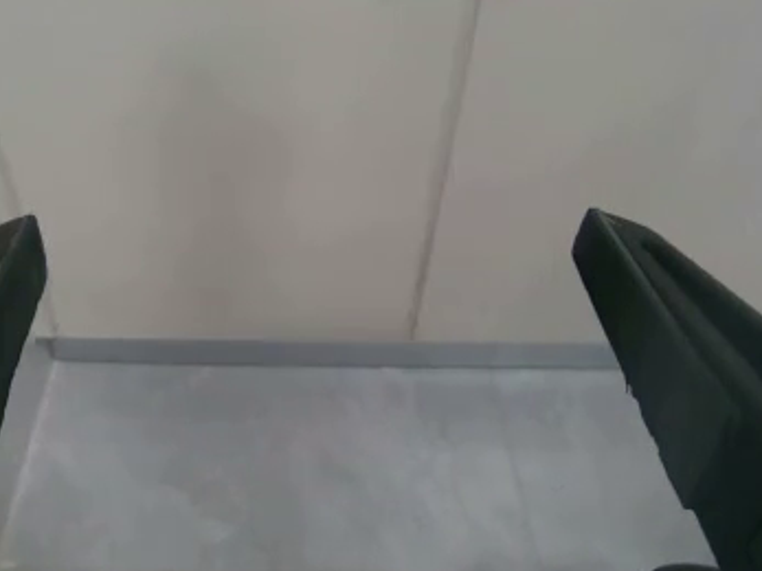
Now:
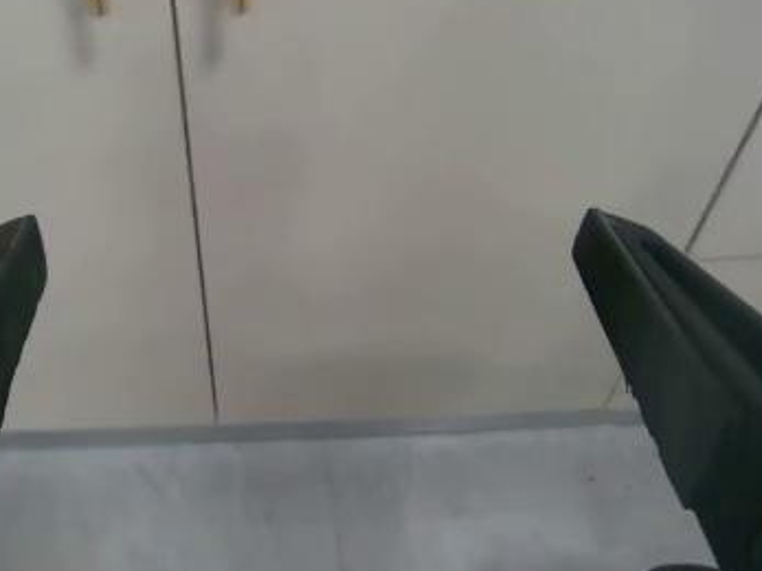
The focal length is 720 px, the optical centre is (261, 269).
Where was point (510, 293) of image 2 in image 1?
[701, 225]
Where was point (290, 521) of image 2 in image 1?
[463, 440]
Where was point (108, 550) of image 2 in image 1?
[301, 457]
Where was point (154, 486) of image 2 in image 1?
[337, 405]
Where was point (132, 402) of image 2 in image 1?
[342, 319]
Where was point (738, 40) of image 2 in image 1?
out of view
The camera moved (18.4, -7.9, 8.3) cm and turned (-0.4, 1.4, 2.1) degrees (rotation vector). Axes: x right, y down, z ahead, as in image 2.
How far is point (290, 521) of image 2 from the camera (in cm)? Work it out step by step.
In image 1: (463, 440)
Lens distortion: small
Without the rotation = (463, 440) rotated by (0.4, -1.4, -2.1) degrees = (450, 426)
Parallax in x = 450 - 290 = 160 px
Pixels from centre = 450 - 261 = 189 px
Depth = (focal length * move right - pixels from centre * move ahead) / parallax = (720 * 18.4 - 189 * 8.3) / 160 = (13248 - 1568.7) / 160 = 11679.3 / 160 = 73.0 cm
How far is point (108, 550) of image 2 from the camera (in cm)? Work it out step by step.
In image 1: (301, 457)
Lens distortion: small
Without the rotation = (301, 457) rotated by (0.4, -1.4, -2.1) degrees = (290, 450)
Parallax in x = 290 - 108 = 182 px
Pixels from centre = 290 - 261 = 29 px
Depth = (focal length * move right - pixels from centre * move ahead) / parallax = (720 * 18.4 - 29 * 8.3) / 182 = (13248 - 240.7) / 182 = 13007.3 / 182 = 71.5 cm
